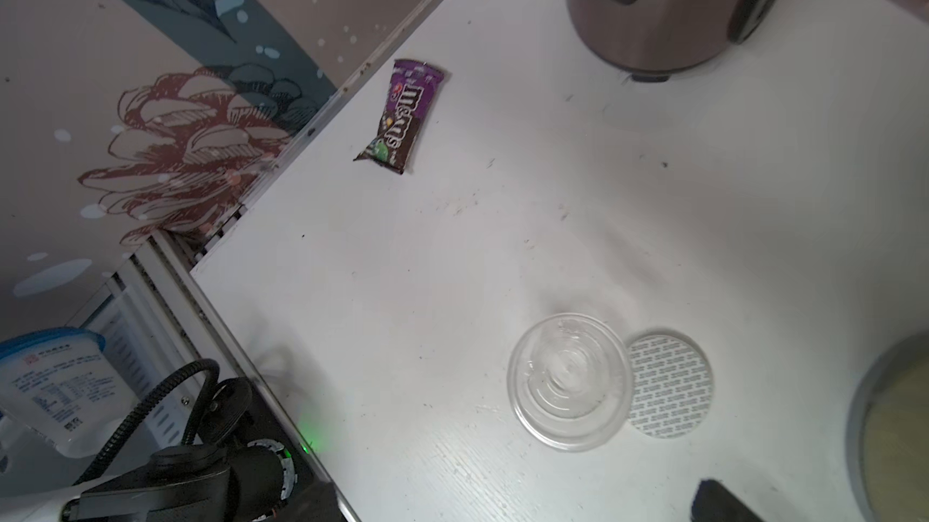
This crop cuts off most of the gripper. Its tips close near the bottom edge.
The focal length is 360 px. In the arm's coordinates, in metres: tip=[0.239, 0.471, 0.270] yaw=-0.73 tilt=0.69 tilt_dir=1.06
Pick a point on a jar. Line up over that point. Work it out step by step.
Jar: pixel (567, 382)
Where the gripper would land: (565, 409)
Gap right in the picture ~ 0.002 m
Gap up in the picture ~ 0.023 m
Picture right, in the arm's axes = (cos(yaw), sin(yaw)) = (cos(-0.73), sin(-0.73)) = (0.745, -0.667)
Picture up, in the arm's axes = (-sin(yaw), cos(yaw)) = (0.667, 0.745)
Move = gap right * picture right + gap up * picture up = 0.002 * (0.745, -0.667) + 0.023 * (0.667, 0.745) = (0.017, 0.016) m
New position = tip + move = (0.239, 0.471) + (0.017, 0.016) = (0.256, 0.487) m
Distance to move = sqrt(0.017**2 + 0.016**2) = 0.023 m
Lined up before moving (within 0.02 m)? 0.023 >= 0.02, so no
